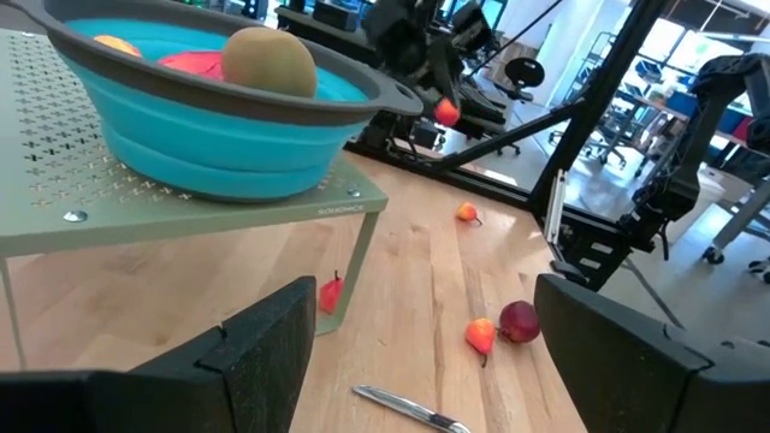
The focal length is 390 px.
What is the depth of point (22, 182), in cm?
19.4
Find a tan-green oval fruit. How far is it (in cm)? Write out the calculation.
Pixel: (268, 64)
Endpoints: (223, 50), (315, 69)
Size in pixels = √((315 − 223)² + (69 − 50)²) = 94 px
Real size ≈ 5.3 cm
Distance from the camera = focal length × real size ÷ size in pixels = 390 × 5.3 ÷ 94 = 22.0 cm
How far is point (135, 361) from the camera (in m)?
0.292
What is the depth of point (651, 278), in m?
2.922
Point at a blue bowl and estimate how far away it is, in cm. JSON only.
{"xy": [238, 143], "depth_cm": 19.2}
